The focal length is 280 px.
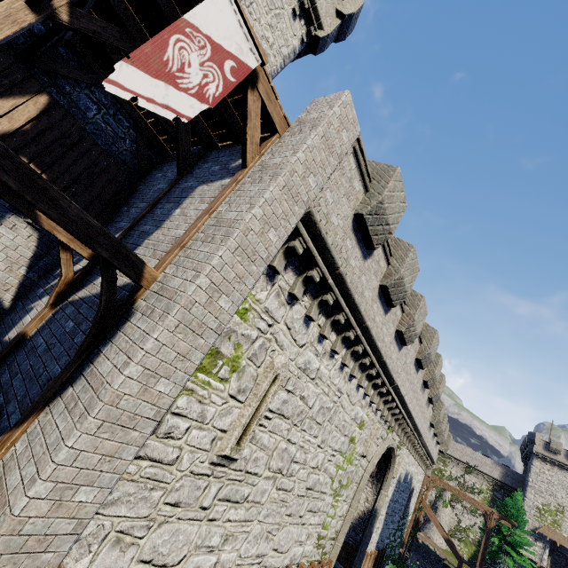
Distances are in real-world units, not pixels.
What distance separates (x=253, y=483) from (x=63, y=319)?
5.71 m

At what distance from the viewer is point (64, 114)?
735 cm

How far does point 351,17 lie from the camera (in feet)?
47.2

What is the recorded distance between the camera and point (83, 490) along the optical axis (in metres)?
3.56

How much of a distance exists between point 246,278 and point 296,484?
24.1 ft

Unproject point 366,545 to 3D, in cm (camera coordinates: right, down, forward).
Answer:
(442, 1409, 1530)

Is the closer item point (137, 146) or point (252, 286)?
point (252, 286)

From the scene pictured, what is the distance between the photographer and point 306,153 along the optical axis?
17.8 ft

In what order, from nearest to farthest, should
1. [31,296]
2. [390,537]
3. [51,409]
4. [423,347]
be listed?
[51,409] < [31,296] < [423,347] < [390,537]

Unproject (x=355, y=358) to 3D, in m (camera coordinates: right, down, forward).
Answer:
(2.54, 2.63, 10.09)

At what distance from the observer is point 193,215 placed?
570 centimetres

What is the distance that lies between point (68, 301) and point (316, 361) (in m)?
6.14

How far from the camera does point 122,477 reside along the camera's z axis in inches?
175

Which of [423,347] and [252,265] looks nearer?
[252,265]

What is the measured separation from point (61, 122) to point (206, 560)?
11014 mm

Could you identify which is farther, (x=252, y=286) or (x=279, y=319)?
(x=279, y=319)

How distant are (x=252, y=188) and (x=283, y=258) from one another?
1574mm

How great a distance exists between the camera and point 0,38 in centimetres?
476

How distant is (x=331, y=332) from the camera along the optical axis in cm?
845

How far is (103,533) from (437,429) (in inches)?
979

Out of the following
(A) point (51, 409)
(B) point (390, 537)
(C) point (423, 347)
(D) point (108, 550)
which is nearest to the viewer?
(A) point (51, 409)

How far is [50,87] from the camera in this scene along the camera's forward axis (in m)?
7.37

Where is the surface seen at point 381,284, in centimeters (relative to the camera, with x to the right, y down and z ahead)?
(312, 1, 911)
